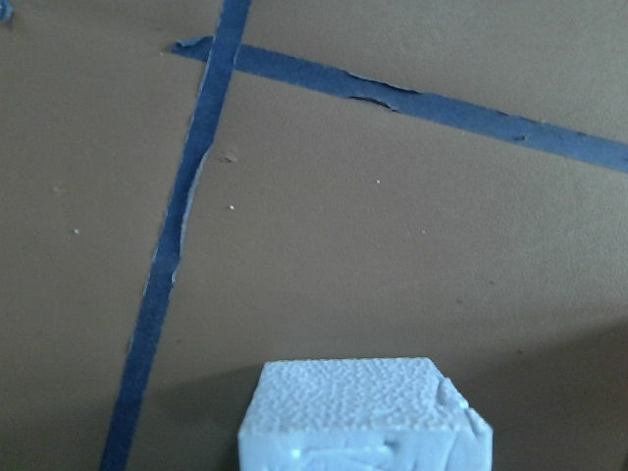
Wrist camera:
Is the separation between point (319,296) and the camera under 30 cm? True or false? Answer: true
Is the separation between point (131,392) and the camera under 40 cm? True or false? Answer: true
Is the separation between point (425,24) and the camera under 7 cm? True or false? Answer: false
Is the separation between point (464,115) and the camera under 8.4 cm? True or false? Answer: false
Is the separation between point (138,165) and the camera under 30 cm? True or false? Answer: true
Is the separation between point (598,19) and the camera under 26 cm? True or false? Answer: true
